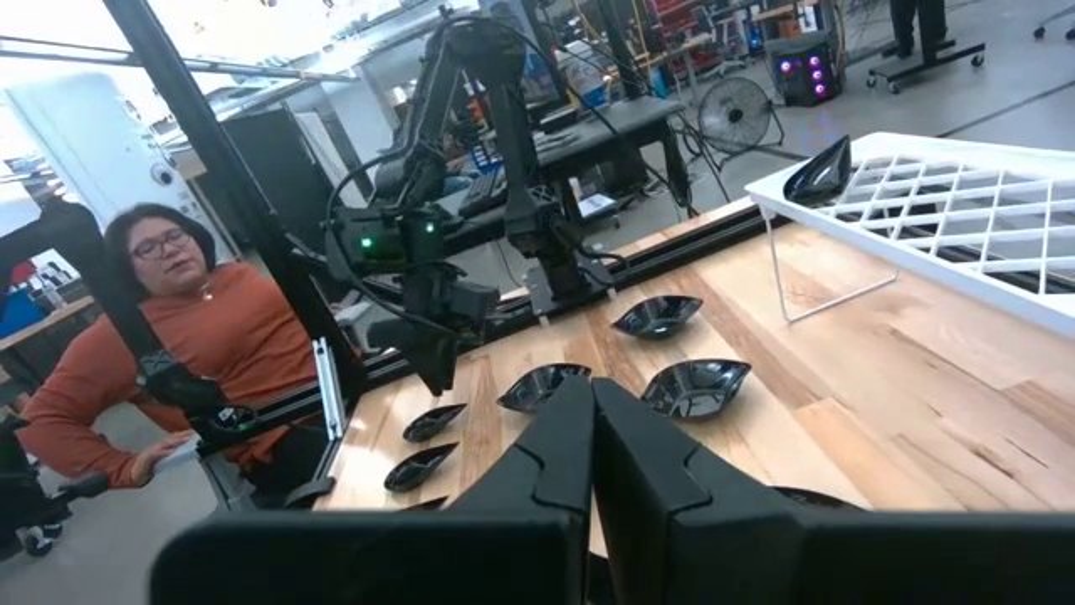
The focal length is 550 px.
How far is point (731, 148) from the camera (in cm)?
372.3
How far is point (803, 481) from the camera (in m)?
0.39
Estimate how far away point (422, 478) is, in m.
0.60
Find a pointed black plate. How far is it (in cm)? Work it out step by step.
Location: (427, 426)
Edges: (407, 439), (460, 404)
Span in pixels = √((460 - 407)² + (439 - 404)²) = 64 px
Actual span ≈ 7.9 cm
Distance = focal length × actual span / span in pixels = 550 × 7.9 / 64 = 67.9 cm
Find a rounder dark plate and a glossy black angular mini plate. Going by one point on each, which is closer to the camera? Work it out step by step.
Rounder dark plate: at (531, 389), depth ≈ 63.6 cm
Glossy black angular mini plate: at (692, 389), depth ≈ 51.7 cm
Comparison: 51.7 < 63.6
Answer: glossy black angular mini plate
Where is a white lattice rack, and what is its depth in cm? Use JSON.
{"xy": [953, 207], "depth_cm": 36.4}
